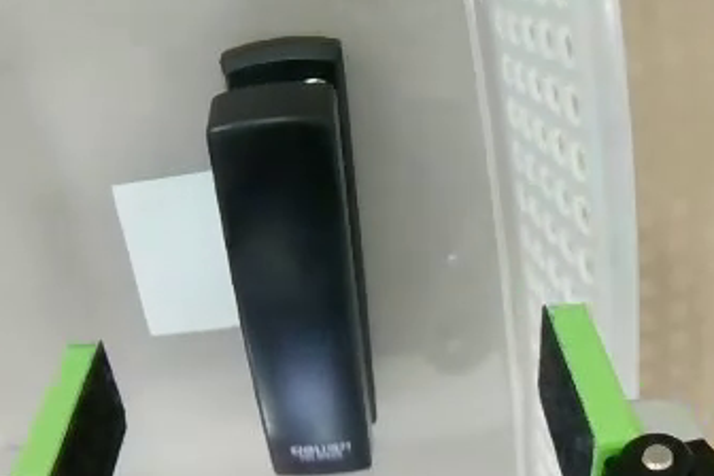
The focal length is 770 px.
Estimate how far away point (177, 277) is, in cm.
22.7
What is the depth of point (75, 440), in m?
0.121
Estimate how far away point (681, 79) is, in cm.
20.4
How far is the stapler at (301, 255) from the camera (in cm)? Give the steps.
Actual span ≈ 3.1 cm
Endpoints: (229, 263), (360, 250)
Span in the image = sqrt((360 - 229)^2 + (263 - 250)^2) = 132 px
Distance from the camera = focal length * actual span / span in the image = 770 * 3.1 / 132 = 18.1 cm
